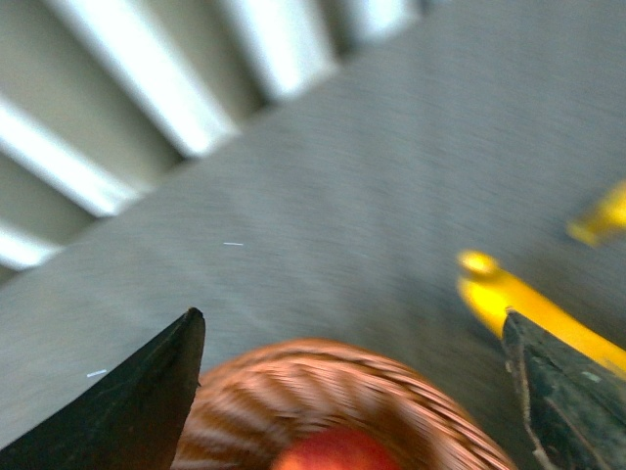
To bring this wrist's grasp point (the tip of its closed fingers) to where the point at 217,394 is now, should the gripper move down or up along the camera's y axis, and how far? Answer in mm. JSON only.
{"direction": "down", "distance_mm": 75}

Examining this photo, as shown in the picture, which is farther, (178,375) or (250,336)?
(250,336)

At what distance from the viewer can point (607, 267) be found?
0.903 feet

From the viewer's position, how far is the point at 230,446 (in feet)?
0.85

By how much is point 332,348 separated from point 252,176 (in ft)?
0.84

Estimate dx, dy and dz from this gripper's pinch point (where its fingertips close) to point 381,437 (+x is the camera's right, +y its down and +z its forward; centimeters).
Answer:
(3.4, 10.1, 13.9)

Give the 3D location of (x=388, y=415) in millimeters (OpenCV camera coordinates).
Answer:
(45, 102, 226)

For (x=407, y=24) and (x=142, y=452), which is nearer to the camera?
(x=142, y=452)

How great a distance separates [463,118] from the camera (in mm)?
386

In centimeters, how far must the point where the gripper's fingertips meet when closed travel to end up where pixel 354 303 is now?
21.9

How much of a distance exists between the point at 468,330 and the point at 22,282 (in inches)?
19.44

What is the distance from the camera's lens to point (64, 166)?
1.321ft

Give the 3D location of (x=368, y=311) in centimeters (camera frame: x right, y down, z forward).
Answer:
(4.4, 5.6, 31.0)

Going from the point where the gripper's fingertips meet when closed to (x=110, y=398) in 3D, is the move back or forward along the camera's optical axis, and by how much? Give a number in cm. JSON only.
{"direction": "back", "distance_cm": 3.4}

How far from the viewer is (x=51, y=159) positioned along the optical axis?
0.39 metres

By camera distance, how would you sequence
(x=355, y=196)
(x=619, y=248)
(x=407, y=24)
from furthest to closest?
1. (x=407, y=24)
2. (x=355, y=196)
3. (x=619, y=248)

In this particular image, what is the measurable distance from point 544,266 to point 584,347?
0.08 metres

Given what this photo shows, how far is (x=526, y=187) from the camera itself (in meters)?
0.33

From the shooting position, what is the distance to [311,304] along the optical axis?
0.33 metres

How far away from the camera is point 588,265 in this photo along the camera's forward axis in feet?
0.92

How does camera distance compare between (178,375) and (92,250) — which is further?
(92,250)

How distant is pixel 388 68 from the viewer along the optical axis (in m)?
0.46

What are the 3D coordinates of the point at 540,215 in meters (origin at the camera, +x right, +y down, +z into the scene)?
(0.183, -0.020, 0.311)

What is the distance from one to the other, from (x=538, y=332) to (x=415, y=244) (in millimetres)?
246

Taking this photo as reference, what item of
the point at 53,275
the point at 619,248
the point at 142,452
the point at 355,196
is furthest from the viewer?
the point at 53,275

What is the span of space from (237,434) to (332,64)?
429 millimetres

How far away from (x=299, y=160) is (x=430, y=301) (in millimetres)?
211
